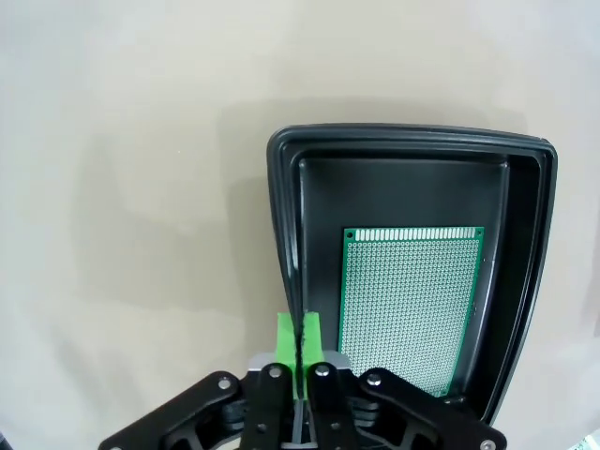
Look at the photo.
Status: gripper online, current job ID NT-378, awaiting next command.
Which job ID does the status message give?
The current job ID is NT-378.
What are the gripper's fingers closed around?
The edge of the black tray
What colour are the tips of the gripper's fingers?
Bright green
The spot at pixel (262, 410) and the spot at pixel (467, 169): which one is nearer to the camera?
The spot at pixel (262, 410).
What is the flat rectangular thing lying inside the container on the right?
A perforated circuit board
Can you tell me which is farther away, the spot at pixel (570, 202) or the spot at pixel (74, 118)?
The spot at pixel (570, 202).
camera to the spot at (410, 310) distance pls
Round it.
Around 17 centimetres.
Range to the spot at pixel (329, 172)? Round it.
Around 15 centimetres.
